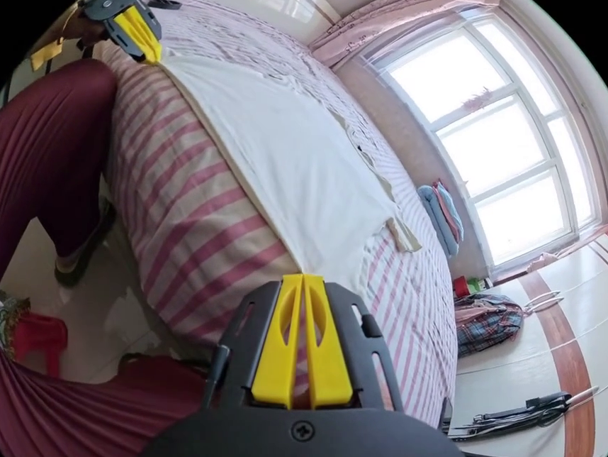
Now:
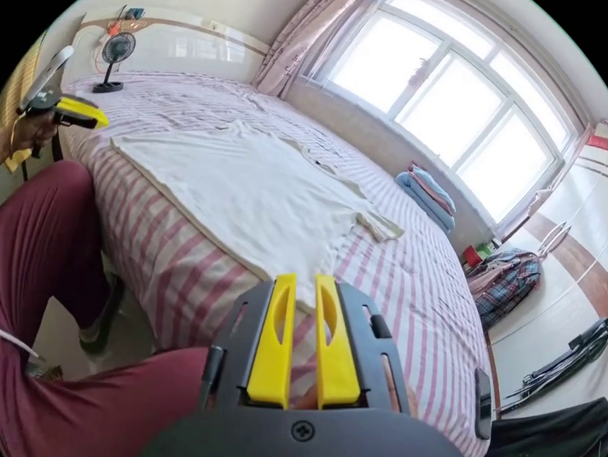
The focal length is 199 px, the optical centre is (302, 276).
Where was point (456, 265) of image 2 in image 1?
[449, 293]
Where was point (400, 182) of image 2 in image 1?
[421, 194]
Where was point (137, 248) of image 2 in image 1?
[149, 183]
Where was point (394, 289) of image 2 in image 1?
[404, 305]
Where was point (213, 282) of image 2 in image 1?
[243, 256]
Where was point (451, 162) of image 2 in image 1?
[474, 192]
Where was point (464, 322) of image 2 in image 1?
[447, 352]
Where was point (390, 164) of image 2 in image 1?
[417, 173]
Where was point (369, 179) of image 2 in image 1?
[398, 181]
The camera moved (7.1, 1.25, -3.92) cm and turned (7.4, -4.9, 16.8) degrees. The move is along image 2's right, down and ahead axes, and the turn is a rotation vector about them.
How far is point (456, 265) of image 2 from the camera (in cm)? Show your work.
Same point in image 1: (449, 293)
Lens distortion: too large to triangulate
Depth ≈ 91.6 cm
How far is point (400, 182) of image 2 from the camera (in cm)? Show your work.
Same point in image 1: (421, 194)
Lens distortion: too large to triangulate
Depth ≈ 143.9 cm
